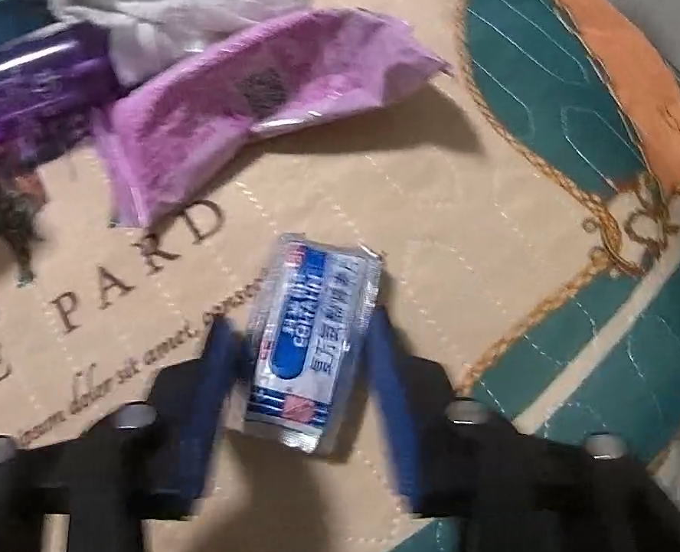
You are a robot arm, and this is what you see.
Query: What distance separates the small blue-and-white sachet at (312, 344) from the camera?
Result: 11.7 cm
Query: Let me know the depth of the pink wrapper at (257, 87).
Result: 13.3 cm
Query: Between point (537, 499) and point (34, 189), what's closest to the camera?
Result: point (537, 499)
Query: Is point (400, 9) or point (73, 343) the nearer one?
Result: point (73, 343)
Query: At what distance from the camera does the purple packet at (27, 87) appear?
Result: 12.1 cm
